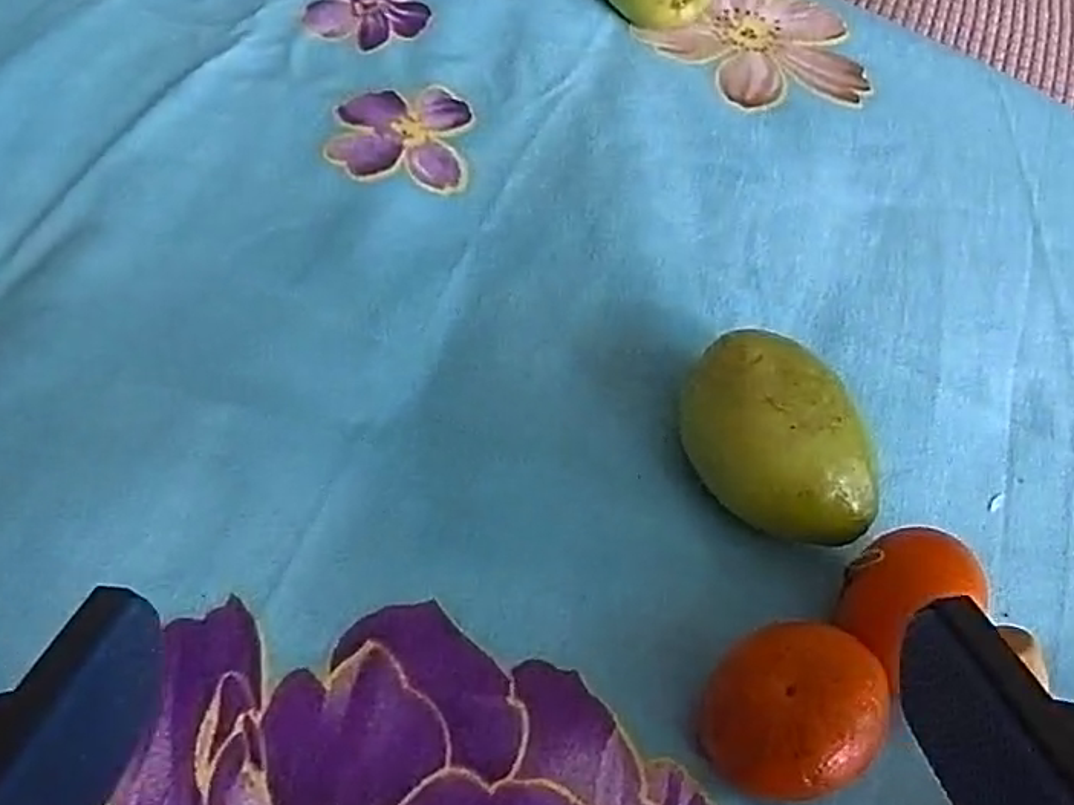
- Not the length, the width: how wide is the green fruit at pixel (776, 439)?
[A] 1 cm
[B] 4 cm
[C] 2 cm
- [B] 4 cm
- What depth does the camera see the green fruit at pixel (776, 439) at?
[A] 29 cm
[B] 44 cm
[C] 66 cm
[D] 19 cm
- [D] 19 cm
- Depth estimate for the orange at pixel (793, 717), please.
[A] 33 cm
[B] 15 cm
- [B] 15 cm
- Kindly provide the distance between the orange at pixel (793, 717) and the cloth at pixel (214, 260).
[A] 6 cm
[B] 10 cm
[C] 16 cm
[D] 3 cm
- [C] 16 cm
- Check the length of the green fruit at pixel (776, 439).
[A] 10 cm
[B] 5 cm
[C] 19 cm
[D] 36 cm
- [B] 5 cm
